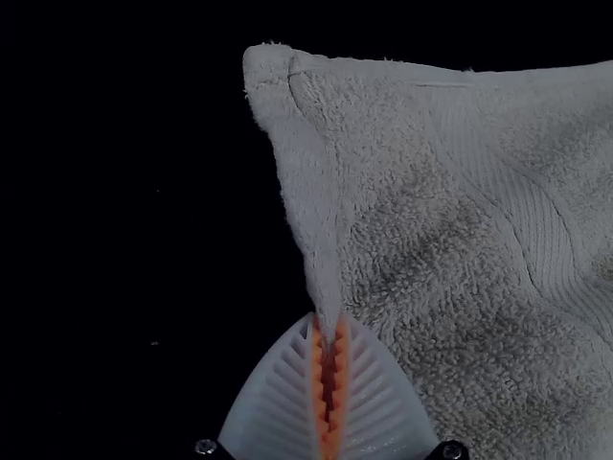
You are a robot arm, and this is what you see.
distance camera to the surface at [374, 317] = 140 millimeters.
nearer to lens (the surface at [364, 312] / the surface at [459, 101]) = The surface at [364, 312].
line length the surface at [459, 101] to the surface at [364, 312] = 85 millimeters.
